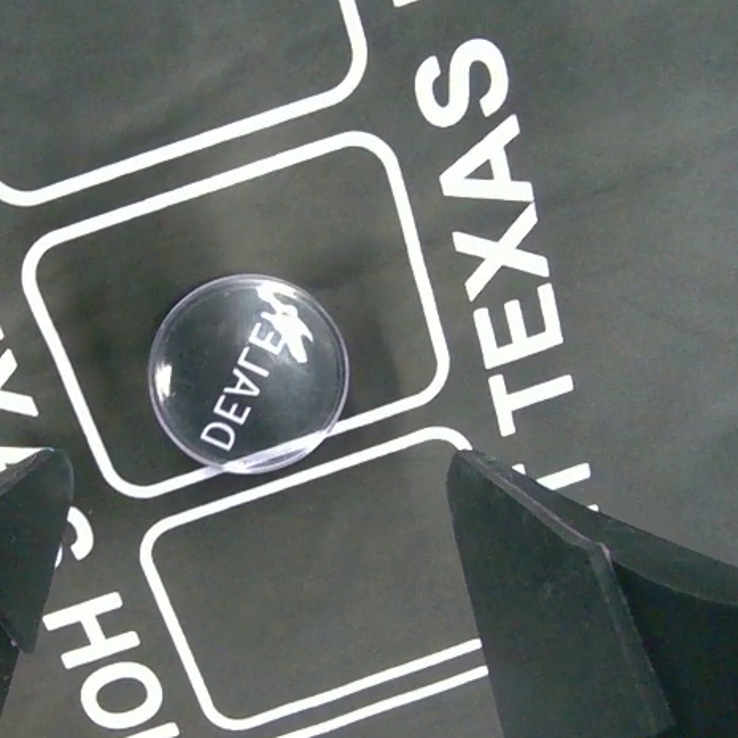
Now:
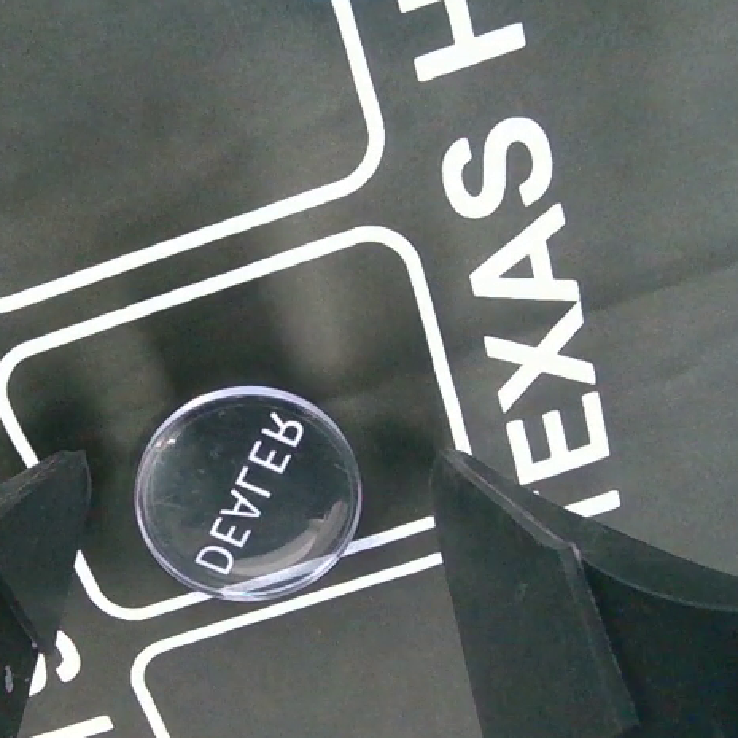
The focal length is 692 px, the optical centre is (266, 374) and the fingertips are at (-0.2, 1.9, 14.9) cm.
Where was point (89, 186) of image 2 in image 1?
[112, 92]
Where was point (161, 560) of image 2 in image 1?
[171, 436]
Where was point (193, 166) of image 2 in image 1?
[202, 76]
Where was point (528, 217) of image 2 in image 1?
[488, 126]
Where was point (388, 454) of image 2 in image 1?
[371, 336]
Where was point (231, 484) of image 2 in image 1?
[233, 364]
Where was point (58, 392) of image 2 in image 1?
[80, 277]
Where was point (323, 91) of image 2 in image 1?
[314, 13]
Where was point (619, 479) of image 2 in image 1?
[572, 364]
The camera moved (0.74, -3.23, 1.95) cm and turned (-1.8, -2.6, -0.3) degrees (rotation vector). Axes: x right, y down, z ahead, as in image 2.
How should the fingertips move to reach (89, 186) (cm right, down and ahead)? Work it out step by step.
Match in image 1: (112, 92)
Lens distortion: small
Corrected for the turn = (112, 92) rotated by (1.8, 2.6, 0.3) degrees = (144, 68)
Disparity in y = 68 - 186 = -118 px
Pixels from centre = 68 - 374 = -306 px
Depth = (focal length * move down - pixels from centre * move ahead) / disparity = (692 * (-3.23) - (-306) * 1.95) / (-118) = (-2235.16 - (-596.7)) / (-118) = -1638.46 / (-118) = 13.9 cm
Right of the camera = (x - centre x) * depth / focal length = (89 - 266) * 13.9 / 692 = -3.6 cm
Down from the camera = (y - centre y) * depth / focal length = (186 - 374) * 13.9 / 692 = -3.8 cm
From the fingertips = (right, down, depth) - fingertips = (-3.6, -3.8, 13.9) - (-0.2, 1.9, 14.9) = (-3.4, -5.7, -1.0) cm
If I closed now, would that point be between the fingertips? no
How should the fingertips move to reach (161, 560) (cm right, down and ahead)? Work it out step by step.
Match in image 1: (171, 436)
Lens distortion: small
Corrected for the turn = (171, 436) rotated by (1.8, 2.6, 0.3) degrees = (203, 413)
Disparity in y = 413 - 560 = -147 px
Pixels from centre = 413 - 374 = 39 px
Depth = (focal length * move down - pixels from centre * move ahead) / disparity = (692 * (-3.23) - 39 * 1.95) / (-147) = (-2235.16 - 76.05) / (-147) = -2311.21 / (-147) = 15.7 cm
Right of the camera = (x - centre x) * depth / focal length = (161 - 266) * 15.7 / 692 = -2.4 cm
Down from the camera = (y - centre y) * depth / focal length = (560 - 374) * 15.7 / 692 = 4.2 cm
From the fingertips = (right, down, depth) - fingertips = (-2.4, 4.2, 15.7) - (-0.2, 1.9, 14.9) = (-2.2, 2.3, 0.8) cm
If I closed now, would that point be between the fingertips? no
